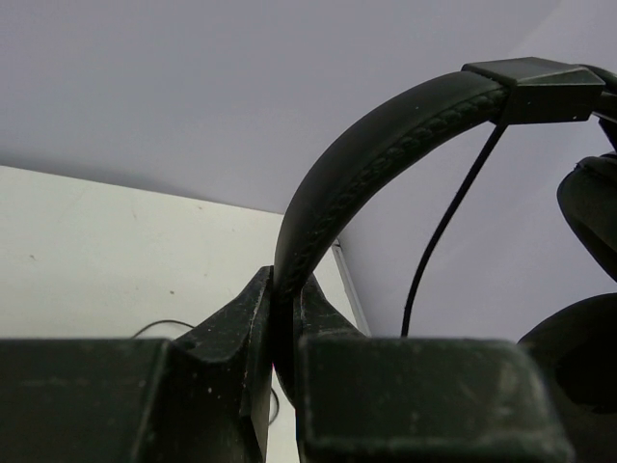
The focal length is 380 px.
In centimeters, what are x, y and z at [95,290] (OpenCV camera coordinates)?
(-31.3, 8.5, 57.2)

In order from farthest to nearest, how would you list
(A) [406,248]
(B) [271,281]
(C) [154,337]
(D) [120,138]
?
(A) [406,248], (D) [120,138], (C) [154,337], (B) [271,281]

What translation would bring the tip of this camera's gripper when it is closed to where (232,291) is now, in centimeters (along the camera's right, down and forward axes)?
(-12.1, 8.8, 55.1)

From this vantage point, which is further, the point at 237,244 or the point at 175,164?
the point at 237,244

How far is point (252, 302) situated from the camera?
0.10 meters

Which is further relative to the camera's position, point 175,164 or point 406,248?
point 406,248

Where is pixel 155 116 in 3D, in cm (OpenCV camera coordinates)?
(-23.6, -19.3, 61.0)

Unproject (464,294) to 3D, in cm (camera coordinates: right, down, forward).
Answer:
(30.4, 11.1, 70.3)

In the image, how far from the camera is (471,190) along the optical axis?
0.72 metres

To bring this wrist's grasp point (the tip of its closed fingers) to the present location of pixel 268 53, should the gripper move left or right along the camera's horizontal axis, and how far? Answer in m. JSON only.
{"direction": "left", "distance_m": 0.044}

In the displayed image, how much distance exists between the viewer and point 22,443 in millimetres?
29

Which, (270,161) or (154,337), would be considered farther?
(270,161)

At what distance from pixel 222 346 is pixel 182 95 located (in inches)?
23.50

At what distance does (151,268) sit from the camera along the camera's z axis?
642mm

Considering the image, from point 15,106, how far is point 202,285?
38.8cm

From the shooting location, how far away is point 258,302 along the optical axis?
104 mm

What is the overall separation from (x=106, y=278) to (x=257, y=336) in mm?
589

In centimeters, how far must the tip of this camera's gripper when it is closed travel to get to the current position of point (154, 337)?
50.1

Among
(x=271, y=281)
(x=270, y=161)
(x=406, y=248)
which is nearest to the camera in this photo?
(x=271, y=281)

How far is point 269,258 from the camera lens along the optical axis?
797mm

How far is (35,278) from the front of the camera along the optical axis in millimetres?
537

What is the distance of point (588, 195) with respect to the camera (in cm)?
12.1

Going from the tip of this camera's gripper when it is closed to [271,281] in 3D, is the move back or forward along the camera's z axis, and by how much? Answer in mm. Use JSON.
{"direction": "back", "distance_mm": 25}

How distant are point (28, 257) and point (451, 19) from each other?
73.7cm

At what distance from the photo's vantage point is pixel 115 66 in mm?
529

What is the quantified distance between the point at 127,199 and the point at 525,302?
71.5 centimetres

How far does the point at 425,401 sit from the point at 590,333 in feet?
0.56
